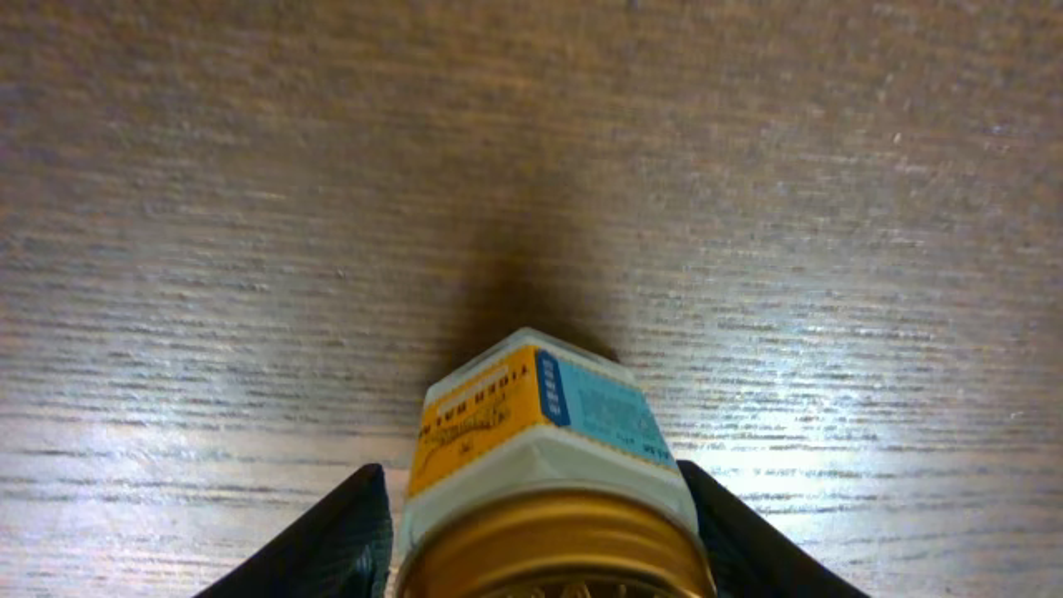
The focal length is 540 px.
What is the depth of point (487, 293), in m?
0.098
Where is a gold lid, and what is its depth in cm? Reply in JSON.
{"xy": [552, 542], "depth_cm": 6.2}
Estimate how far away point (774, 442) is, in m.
0.114
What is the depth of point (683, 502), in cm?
7.5
